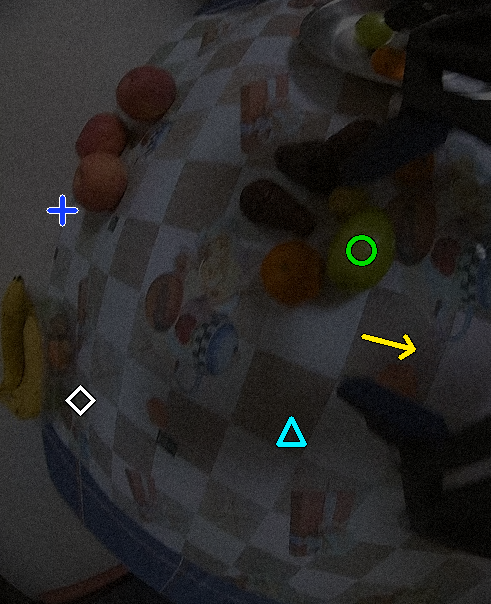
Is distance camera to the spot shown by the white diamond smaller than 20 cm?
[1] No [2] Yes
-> 1
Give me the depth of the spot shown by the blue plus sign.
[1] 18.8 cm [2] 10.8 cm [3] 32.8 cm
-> 3
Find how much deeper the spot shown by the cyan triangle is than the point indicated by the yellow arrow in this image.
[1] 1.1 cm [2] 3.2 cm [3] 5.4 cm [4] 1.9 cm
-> 2
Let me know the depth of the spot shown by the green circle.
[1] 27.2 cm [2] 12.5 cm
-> 2
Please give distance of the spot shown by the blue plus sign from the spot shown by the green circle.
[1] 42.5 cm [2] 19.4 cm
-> 1
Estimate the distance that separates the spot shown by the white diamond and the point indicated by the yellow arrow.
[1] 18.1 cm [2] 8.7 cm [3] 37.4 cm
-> 3
